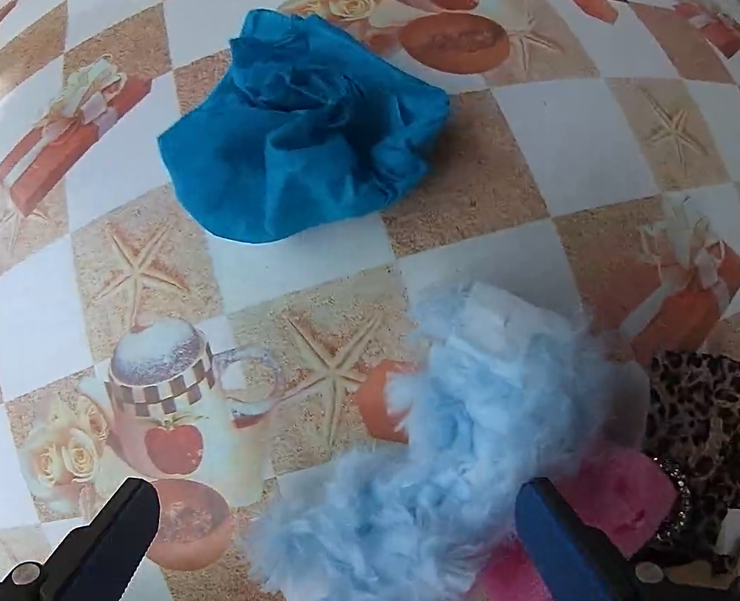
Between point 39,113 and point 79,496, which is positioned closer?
point 79,496

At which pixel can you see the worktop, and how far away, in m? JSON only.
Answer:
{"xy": [575, 132], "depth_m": 0.155}

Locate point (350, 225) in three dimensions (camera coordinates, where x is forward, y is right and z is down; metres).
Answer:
(0.149, -0.006, -0.026)

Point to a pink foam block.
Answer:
[616,498]

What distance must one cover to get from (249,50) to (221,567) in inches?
7.94

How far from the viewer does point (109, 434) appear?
138 mm

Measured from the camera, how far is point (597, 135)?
0.509ft

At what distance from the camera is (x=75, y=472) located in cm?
13.5

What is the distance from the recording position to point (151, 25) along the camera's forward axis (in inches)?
6.49

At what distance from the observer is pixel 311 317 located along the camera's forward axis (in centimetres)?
14.4

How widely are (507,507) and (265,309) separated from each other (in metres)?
0.101

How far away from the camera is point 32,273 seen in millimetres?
147

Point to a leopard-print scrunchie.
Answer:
(713, 422)

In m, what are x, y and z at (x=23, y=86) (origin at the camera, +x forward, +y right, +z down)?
(0.162, -0.194, -0.137)

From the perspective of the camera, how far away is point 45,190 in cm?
15.3

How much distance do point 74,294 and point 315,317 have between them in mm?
104

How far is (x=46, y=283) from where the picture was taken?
14.7 cm

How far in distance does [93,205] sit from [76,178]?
2.1cm
